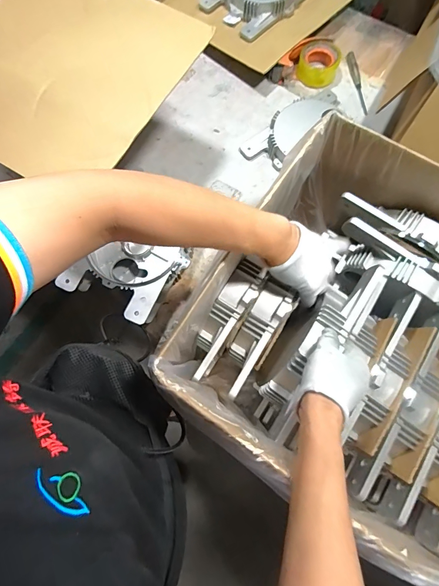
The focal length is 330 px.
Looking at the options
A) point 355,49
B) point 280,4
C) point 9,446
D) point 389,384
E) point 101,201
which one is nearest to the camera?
point 9,446

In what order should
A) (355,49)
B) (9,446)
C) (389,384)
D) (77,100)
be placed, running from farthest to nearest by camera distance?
(355,49), (77,100), (389,384), (9,446)

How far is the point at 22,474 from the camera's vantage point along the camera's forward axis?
0.183 metres

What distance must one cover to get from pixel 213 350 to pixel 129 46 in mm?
498

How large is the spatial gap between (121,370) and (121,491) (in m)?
0.254

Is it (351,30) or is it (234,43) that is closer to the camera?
(234,43)

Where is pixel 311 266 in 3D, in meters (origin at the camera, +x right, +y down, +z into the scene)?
(0.114, -0.034, 0.411)

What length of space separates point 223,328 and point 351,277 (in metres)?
0.245

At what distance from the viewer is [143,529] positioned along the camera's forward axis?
0.271m

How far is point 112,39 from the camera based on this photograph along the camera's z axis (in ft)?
1.692

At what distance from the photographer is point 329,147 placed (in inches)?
18.64

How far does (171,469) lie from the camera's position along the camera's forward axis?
1.473 feet

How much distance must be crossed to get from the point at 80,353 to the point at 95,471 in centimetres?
27.9

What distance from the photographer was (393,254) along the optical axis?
0.481 m

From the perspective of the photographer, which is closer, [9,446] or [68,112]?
[9,446]

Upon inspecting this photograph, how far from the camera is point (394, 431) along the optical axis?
1.405 feet

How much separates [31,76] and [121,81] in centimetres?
15.6

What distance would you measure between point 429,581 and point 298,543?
5.42 inches

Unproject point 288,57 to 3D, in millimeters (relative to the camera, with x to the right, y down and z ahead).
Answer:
(162, -550, 737)

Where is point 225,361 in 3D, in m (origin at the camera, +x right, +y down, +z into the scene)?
(0.012, 0.126, 0.625)

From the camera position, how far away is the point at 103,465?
0.232m

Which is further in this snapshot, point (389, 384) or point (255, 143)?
point (255, 143)

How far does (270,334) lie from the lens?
45.3 centimetres
